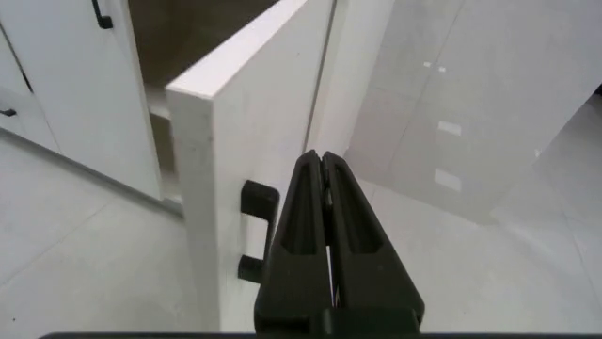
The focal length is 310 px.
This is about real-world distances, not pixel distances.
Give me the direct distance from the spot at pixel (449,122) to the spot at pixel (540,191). approximately 62.4 centimeters
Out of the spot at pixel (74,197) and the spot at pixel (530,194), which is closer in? the spot at pixel (74,197)
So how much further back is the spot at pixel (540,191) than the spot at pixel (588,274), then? approximately 27.5 centimeters
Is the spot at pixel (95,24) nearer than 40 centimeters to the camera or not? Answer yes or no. no
